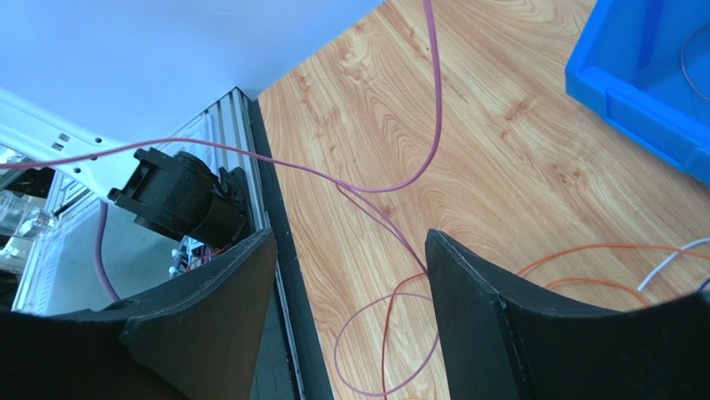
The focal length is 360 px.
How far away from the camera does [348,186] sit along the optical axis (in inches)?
16.67

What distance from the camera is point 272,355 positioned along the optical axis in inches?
14.48

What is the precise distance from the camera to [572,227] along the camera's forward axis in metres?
0.29

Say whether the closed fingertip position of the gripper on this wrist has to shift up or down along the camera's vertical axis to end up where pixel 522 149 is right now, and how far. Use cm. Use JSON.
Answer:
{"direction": "up", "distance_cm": 6.3}

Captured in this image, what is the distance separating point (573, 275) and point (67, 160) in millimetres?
456

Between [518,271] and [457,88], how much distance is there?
0.727 feet

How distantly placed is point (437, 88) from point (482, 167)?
4.56 inches

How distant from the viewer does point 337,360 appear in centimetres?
33.3

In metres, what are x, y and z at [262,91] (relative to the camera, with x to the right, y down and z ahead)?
(-0.169, -0.201, 0.681)

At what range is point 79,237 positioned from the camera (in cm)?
69.0

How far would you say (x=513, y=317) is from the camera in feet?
0.22

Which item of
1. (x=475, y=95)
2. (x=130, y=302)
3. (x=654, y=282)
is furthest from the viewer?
(x=475, y=95)

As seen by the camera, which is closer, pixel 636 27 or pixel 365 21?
pixel 636 27

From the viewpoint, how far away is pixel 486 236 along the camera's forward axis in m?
0.32

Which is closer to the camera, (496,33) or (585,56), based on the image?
(585,56)

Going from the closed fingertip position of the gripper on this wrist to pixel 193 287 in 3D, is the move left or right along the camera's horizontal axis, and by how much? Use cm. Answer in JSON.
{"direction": "left", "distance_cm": 3.8}

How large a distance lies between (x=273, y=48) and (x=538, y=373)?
65.6 centimetres

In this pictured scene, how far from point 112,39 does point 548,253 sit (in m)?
0.65

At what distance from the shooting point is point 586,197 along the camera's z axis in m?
0.29

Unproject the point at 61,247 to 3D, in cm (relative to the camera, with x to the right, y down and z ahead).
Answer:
(-57.7, 9.9, 70.7)

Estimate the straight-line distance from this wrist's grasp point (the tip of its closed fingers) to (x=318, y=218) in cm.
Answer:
27.7

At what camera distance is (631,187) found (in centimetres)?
28.1

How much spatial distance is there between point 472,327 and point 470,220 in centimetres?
25.6

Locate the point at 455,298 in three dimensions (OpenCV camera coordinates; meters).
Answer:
(0.031, 0.030, 0.105)

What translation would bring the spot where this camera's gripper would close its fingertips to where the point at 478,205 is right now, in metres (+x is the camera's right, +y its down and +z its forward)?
(0.120, -0.010, 0.186)

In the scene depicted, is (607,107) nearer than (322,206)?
Yes

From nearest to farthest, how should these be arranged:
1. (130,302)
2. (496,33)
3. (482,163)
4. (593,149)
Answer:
1. (130,302)
2. (593,149)
3. (482,163)
4. (496,33)
